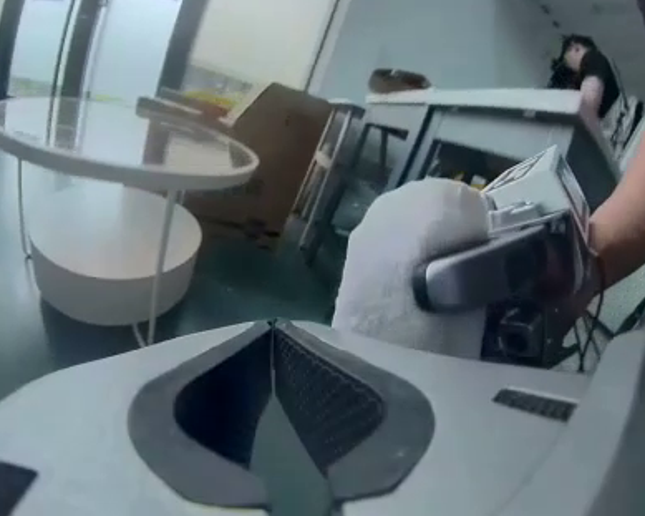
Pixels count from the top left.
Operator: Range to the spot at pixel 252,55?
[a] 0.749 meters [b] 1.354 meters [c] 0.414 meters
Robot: b
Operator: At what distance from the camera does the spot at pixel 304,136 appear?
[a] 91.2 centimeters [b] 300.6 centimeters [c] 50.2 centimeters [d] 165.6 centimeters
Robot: a
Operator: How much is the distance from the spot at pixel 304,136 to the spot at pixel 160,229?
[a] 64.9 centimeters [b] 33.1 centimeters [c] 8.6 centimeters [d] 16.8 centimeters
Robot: a
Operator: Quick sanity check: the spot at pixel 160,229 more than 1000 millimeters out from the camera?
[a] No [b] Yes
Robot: a
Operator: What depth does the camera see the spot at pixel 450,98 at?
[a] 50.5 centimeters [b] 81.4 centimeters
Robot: a
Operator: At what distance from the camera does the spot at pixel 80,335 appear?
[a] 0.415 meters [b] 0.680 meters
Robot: a
